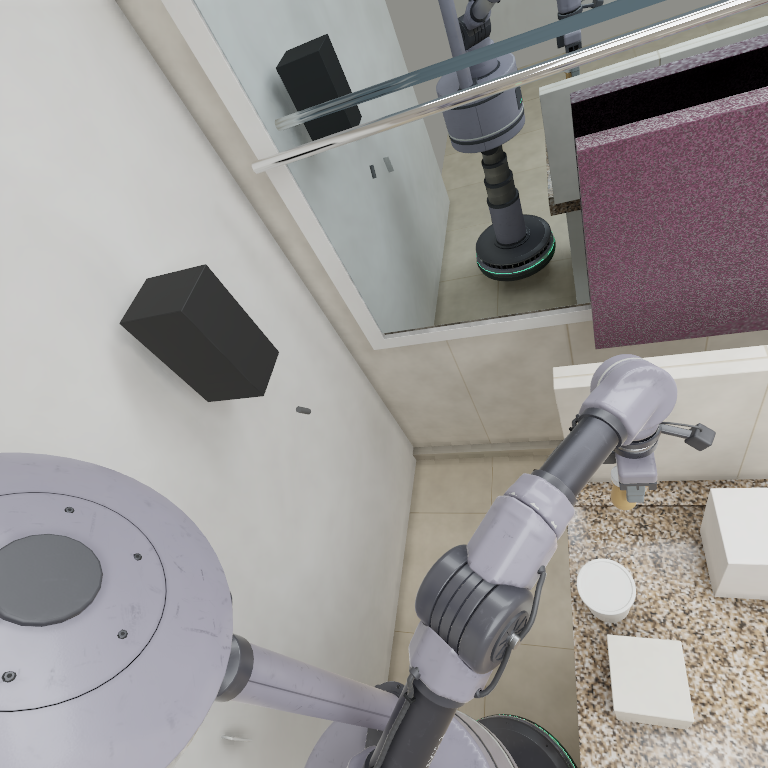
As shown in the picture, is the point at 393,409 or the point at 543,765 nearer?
the point at 543,765

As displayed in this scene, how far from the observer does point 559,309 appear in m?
1.50

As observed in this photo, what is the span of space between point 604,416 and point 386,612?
165.7cm

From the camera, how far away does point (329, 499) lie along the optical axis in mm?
1643

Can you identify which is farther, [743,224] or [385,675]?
[385,675]

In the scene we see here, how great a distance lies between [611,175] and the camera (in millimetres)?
1008

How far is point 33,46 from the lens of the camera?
86.6 cm

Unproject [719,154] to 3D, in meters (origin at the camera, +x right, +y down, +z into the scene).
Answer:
(0.635, -0.434, 0.943)

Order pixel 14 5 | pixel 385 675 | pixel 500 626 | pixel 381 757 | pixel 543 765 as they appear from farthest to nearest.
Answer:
pixel 385 675, pixel 543 765, pixel 14 5, pixel 381 757, pixel 500 626

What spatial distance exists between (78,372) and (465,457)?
1.77m

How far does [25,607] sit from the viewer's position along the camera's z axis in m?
0.29

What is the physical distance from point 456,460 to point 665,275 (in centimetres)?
137.2

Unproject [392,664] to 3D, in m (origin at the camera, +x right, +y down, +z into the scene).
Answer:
(0.033, 1.093, 1.942)

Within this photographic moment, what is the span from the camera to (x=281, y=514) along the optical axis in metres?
1.39

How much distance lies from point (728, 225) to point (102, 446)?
1.33m

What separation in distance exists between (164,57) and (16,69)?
367mm

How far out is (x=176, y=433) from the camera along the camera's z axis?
1075 mm

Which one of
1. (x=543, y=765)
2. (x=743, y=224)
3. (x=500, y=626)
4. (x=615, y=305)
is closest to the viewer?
(x=500, y=626)

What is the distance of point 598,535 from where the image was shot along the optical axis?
1081 millimetres

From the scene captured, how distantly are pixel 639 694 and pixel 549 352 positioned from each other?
112.2cm

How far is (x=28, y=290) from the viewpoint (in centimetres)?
81.8

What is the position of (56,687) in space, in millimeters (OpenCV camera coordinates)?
(-182, 169, 277)

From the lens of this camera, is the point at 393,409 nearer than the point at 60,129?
No
